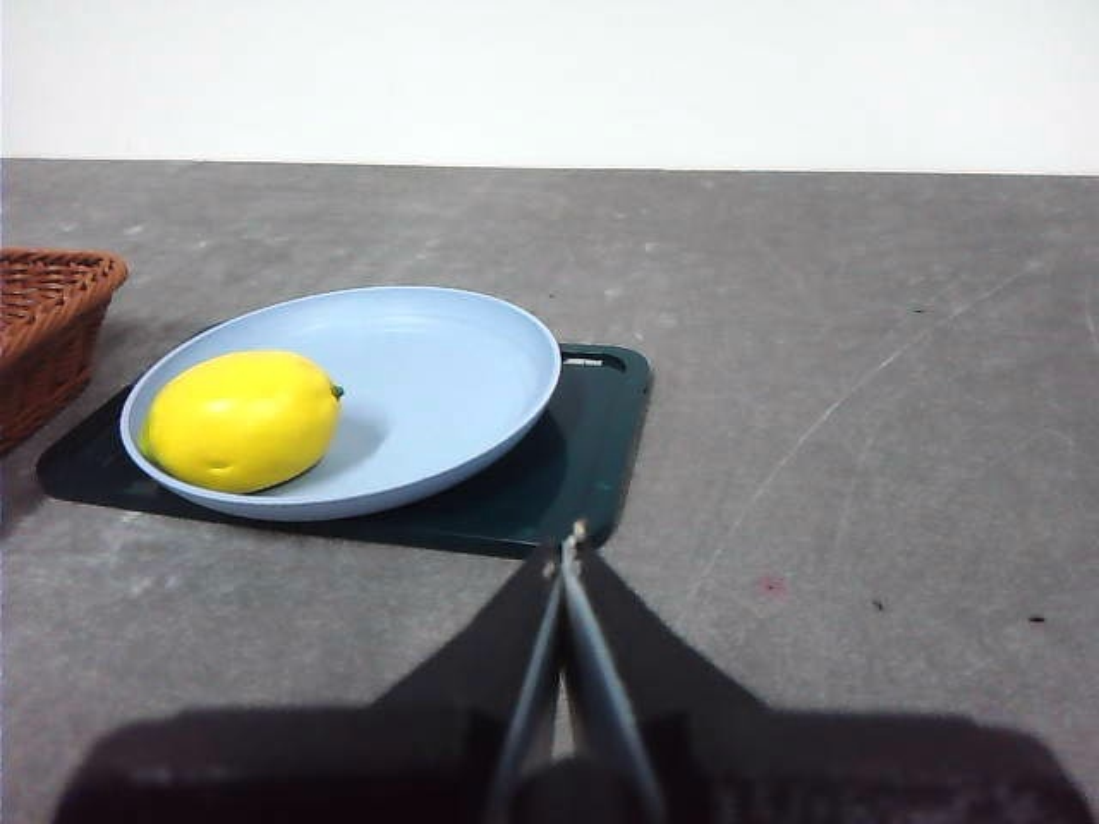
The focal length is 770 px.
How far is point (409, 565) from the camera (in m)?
0.30
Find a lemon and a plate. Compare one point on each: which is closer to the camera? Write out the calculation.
Lemon: pixel (242, 419), depth ~ 30.1 cm
Plate: pixel (455, 369), depth ~ 40.0 cm
Compare the depths: 30.1 < 40.0
Closer: lemon
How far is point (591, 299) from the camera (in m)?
0.50
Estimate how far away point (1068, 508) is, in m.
0.32
